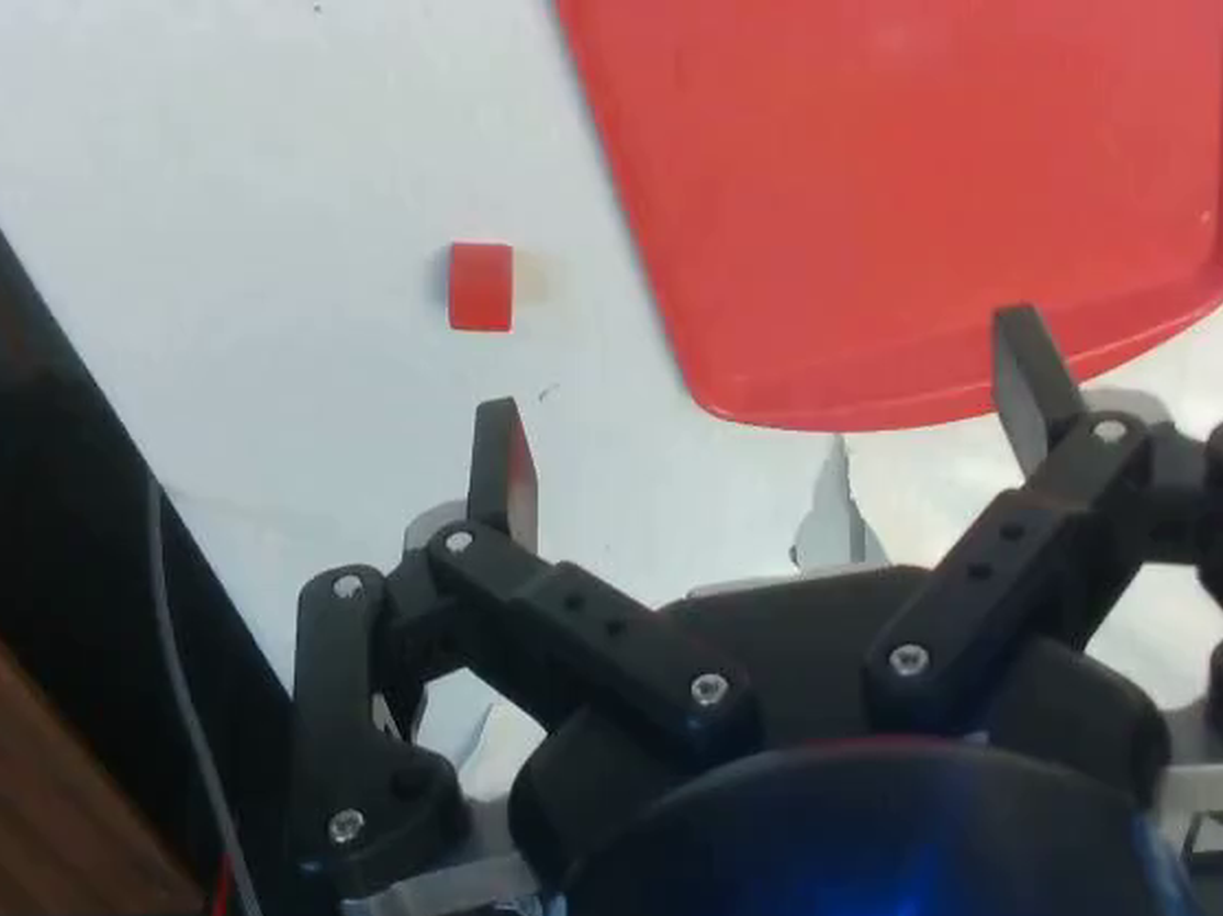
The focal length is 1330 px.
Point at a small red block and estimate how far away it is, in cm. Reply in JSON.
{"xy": [479, 286], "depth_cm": 60.3}
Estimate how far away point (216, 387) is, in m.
0.687
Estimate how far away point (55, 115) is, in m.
0.571
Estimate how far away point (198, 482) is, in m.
0.742
